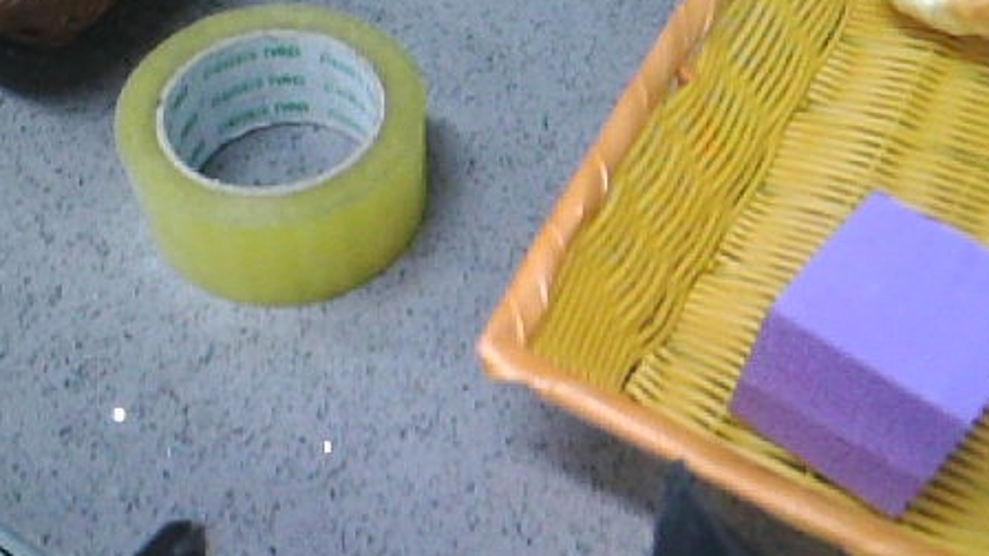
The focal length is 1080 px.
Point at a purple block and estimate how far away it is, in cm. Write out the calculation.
Pixel: (897, 345)
Edges: (805, 462), (965, 235)
Apparent size = √((965 − 805)² + (462 − 235)²) = 278 px
Physical size ≈ 8.1 cm
Distance from the camera = focal length × physical size ÷ apparent size = 1080 × 8.1 ÷ 278 = 31.5 cm
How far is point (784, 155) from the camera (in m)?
0.42
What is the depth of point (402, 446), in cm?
36.3
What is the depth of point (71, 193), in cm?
43.1
